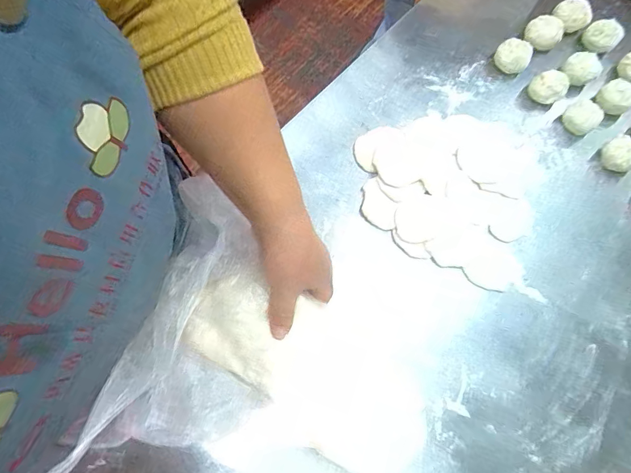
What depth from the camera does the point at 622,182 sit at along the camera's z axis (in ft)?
1.53

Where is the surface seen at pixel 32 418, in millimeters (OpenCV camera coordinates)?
(-143, 91, 203)

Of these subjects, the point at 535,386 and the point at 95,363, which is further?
the point at 535,386

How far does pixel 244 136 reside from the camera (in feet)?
0.97

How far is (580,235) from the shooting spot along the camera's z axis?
45.2cm

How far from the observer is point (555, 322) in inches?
16.87

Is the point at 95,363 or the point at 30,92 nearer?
the point at 30,92

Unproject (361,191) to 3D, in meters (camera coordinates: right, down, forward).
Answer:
(0.053, -0.052, 0.463)

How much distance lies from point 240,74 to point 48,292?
186mm

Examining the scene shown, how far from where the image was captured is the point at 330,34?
1.44m

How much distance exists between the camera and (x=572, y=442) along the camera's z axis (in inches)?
15.75

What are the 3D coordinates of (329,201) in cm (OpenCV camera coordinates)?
(1.6, -4.0, 46.3)

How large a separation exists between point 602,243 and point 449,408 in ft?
0.83

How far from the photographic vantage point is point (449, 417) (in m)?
0.41

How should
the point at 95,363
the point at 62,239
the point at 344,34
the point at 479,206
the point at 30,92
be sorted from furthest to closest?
the point at 344,34, the point at 479,206, the point at 95,363, the point at 62,239, the point at 30,92

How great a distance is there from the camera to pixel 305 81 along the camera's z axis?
1.44 m

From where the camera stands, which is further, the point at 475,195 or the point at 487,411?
the point at 475,195

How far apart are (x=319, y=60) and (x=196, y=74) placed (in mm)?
1250

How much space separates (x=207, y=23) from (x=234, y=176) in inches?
4.19

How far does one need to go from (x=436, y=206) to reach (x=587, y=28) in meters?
0.30

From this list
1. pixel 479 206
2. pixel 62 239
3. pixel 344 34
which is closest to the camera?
pixel 62 239

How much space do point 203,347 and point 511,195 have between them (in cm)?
36.7

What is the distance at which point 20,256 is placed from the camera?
6.35 inches
